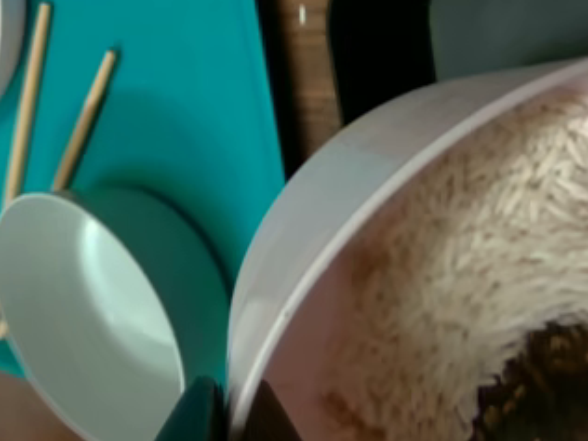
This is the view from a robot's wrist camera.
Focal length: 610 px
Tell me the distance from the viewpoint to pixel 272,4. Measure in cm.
20 cm or so.
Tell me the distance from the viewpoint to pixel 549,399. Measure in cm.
13 cm or so.
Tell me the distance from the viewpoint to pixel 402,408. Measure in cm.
13 cm or so.
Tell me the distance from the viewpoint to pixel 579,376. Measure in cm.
13 cm or so.
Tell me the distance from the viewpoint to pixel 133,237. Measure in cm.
22 cm or so.
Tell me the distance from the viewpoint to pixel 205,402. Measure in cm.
8 cm or so.
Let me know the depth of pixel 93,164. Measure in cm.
Its depth is about 27 cm.
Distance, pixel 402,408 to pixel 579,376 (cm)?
Close to 4 cm.
